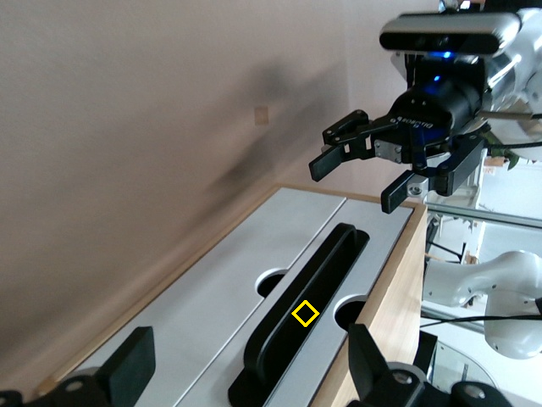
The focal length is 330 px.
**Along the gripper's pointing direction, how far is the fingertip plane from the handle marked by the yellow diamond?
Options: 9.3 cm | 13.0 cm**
9.3 cm

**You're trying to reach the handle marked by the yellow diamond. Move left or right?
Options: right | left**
right

